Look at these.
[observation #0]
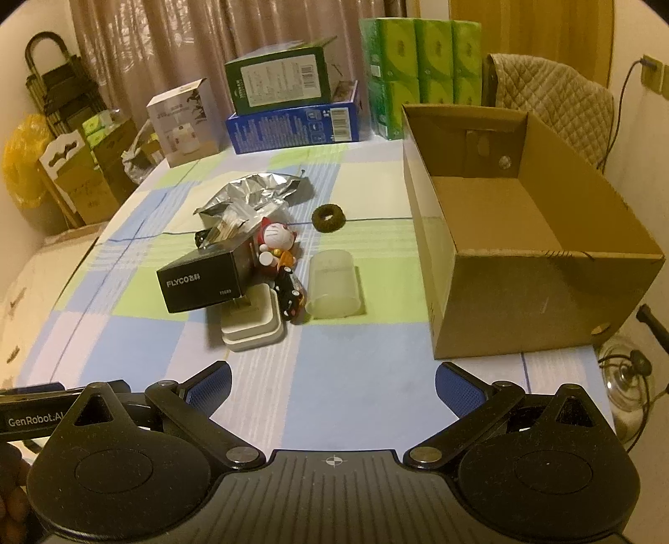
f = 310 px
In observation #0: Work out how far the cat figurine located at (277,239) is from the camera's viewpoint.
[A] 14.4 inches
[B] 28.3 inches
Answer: [A] 14.4 inches
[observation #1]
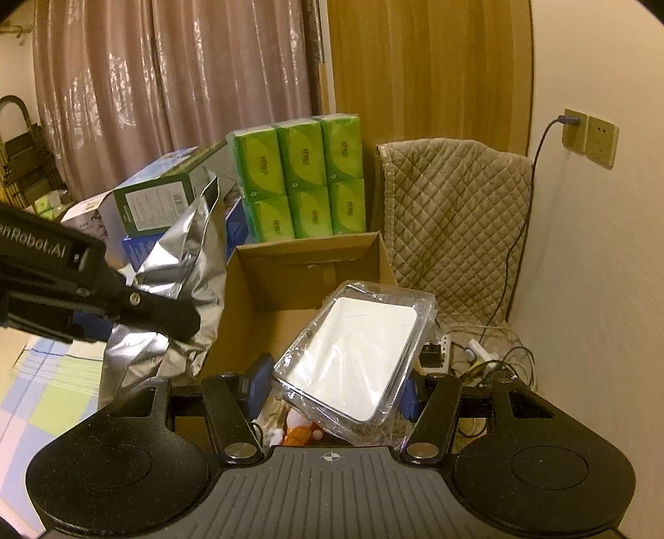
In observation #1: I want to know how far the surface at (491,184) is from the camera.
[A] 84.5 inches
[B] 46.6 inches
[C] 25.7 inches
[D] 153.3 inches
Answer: [C] 25.7 inches
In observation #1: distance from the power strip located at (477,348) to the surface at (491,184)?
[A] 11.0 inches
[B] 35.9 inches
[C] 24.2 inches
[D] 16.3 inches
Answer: [D] 16.3 inches
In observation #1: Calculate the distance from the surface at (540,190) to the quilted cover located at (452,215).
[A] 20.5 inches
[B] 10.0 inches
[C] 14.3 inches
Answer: [B] 10.0 inches
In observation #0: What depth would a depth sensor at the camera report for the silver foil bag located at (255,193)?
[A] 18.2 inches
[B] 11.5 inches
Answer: [A] 18.2 inches
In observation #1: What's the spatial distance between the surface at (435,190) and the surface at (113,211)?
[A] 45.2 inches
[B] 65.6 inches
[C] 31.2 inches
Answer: [C] 31.2 inches
